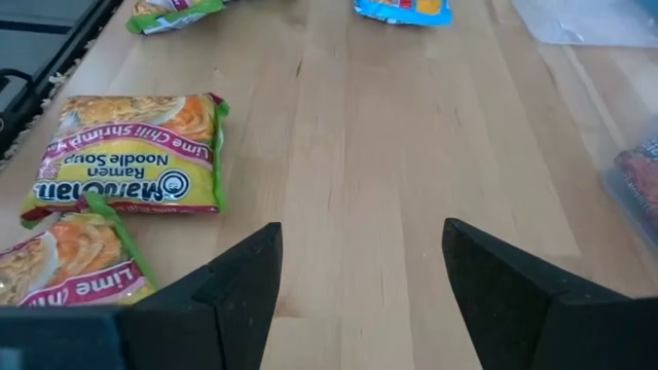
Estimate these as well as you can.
Q1. Distance of pixel x=270, y=201 from the lens, in centimetres?
A1. 26.5 centimeters

Q2. Check the photo: how much farther is pixel x=503, y=151 than pixel x=32, y=268, in centimetres?
A2. 12.9 centimeters

Q3. I'd like to know the distance between pixel x=503, y=151 and pixel x=149, y=218. I need it in centimetres.
A3. 30.9 centimeters

Q4. Depth-wise, pixel x=257, y=133 or pixel x=149, y=218: which comes first?
A4. pixel x=149, y=218

Q5. Quick one: pixel x=117, y=310 nearer the lens than pixel x=306, y=69? Answer yes or no.
A5. yes

